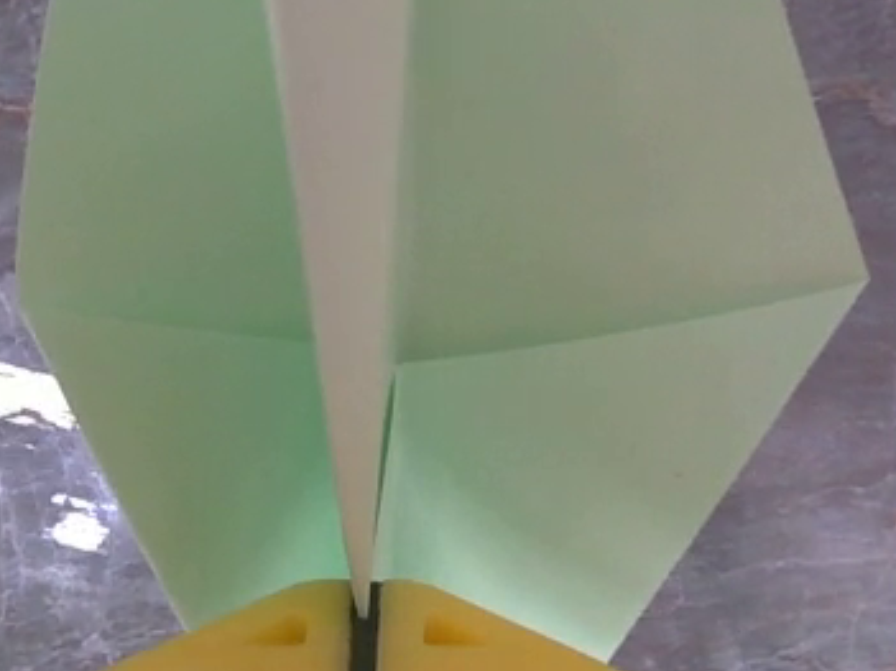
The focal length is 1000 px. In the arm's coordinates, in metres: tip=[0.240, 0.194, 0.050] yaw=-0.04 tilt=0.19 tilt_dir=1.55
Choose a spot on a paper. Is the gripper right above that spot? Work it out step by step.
Paper: at (432, 174)
Spot straight below the gripper: (376, 592)
Offset right in the image ≈ 0.005 m
Offset up in the image ≈ 0.041 m
Image right, in the arm's axes = (cos(yaw), sin(yaw)) = (cos(-0.04), sin(-0.04)) = (0.999, -0.040)
Image up, in the arm's axes = (-sin(yaw), cos(yaw)) = (0.040, 0.999)
Move = offset right × image right + offset up × image up = 0.005 × (0.999, -0.040) + 0.041 × (0.040, 0.999) = (0.007, 0.041) m
New position = tip + move = (0.240, 0.194) + (0.007, 0.041) = (0.247, 0.235) m
Length of the move = √(0.007² + 0.041²) = 0.042 m
Lined up (within 0.02 m)? 0.042 ≥ 0.02, so no
